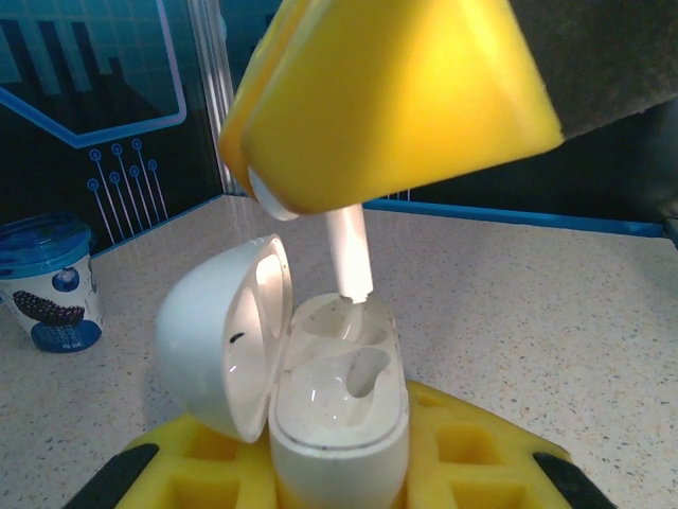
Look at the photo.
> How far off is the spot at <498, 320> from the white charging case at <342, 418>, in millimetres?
360 millimetres.
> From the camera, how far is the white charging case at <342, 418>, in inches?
2.2 inches.
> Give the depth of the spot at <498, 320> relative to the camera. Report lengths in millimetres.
381 millimetres.
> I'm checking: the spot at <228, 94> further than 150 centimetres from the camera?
Nope.
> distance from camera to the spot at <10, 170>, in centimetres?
50.2 centimetres.
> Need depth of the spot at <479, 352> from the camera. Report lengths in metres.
0.344 metres.
